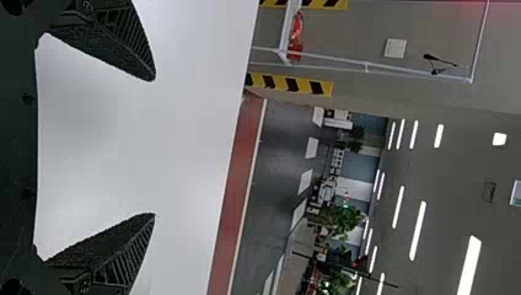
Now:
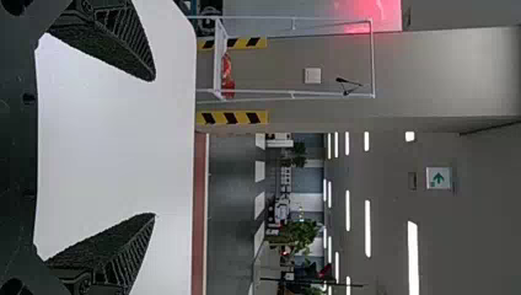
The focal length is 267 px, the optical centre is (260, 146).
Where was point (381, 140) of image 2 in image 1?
[459, 138]
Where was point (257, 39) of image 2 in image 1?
[337, 0]
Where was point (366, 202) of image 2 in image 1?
[422, 203]
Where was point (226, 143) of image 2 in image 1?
[282, 112]
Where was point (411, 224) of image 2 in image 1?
[474, 239]
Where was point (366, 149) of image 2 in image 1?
[436, 145]
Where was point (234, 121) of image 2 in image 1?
[294, 88]
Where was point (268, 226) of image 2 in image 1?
[309, 204]
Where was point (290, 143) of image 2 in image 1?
[349, 125]
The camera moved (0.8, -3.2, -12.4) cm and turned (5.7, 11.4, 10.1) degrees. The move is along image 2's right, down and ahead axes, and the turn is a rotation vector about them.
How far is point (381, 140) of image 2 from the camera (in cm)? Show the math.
Match in image 1: (459, 138)
Lens distortion: small
With the camera's turn undone = (459, 138) rotated by (-5.7, -11.4, -10.1) degrees = (384, 137)
Parallax in x = 384 - 381 = 3 px, too small to triangulate
Estimated depth ≈ 522.9 cm
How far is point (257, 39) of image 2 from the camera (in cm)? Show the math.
Match in image 1: (337, 0)
Lens distortion: small
With the camera's turn undone = (337, 0) rotated by (-5.7, -11.4, -10.1) degrees = (258, 30)
Parallax in y = 30 - 39 = -9 px, too small to triangulate
Estimated depth ≈ 221.0 cm
